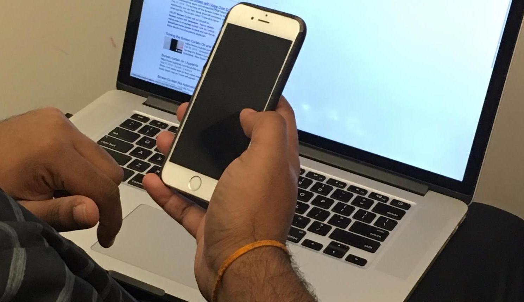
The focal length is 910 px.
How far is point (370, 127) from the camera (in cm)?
73.5
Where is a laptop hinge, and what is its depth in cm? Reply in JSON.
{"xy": [362, 170], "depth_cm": 74.9}
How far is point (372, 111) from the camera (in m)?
0.73
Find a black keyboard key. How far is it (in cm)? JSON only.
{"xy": [354, 240], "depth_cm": 68.1}
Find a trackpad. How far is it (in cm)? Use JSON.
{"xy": [155, 245], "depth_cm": 67.4}
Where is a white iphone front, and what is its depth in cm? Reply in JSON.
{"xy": [230, 93], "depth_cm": 63.2}
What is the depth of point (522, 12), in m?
0.67
